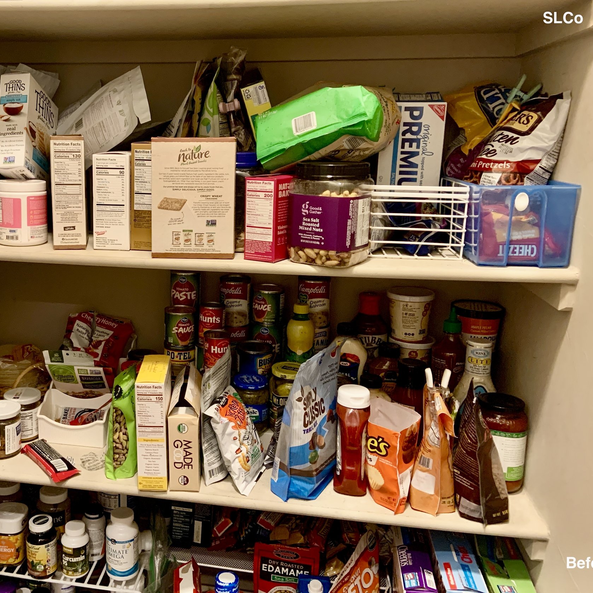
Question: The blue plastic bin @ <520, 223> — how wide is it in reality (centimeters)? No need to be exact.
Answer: 19 cm

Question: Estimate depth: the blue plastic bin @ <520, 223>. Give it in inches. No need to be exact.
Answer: 66 in

